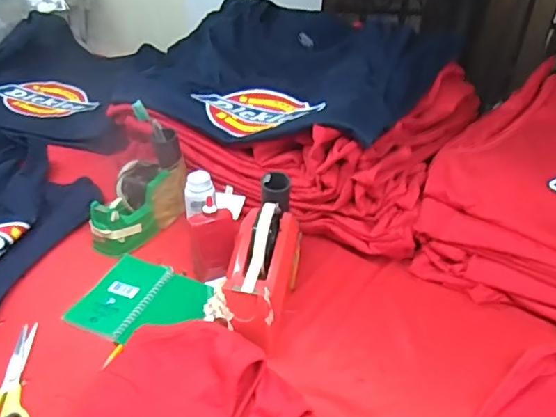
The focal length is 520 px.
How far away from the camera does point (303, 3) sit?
112.9 centimetres

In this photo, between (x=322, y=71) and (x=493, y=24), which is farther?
(x=493, y=24)

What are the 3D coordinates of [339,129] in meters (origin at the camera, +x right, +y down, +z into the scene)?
(0.079, -0.102, 0.684)

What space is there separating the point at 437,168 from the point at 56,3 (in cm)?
106.3

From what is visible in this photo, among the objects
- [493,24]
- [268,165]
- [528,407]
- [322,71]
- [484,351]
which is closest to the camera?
[528,407]

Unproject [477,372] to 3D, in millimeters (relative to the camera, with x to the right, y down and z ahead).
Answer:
(230, 189, 591)

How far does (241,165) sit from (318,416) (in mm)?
417

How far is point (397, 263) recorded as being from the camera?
2.393 feet

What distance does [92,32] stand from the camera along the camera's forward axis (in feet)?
4.54

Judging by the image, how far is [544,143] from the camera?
74.3 centimetres

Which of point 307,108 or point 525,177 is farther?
point 307,108

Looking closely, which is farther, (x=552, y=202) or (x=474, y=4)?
(x=474, y=4)

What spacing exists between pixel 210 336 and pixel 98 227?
270 millimetres

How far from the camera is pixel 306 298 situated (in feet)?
2.21

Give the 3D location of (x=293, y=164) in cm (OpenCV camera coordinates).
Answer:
(2.2, -6.4, 77.4)

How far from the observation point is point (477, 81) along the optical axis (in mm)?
1343

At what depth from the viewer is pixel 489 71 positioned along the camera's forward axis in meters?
1.31

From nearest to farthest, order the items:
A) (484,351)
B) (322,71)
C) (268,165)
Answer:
(484,351), (268,165), (322,71)

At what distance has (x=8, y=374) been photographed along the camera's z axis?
565 millimetres

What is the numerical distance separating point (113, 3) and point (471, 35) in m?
0.87

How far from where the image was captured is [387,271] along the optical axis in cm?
72.4

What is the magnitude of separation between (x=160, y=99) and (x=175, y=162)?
5.89 inches

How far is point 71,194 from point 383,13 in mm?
1078
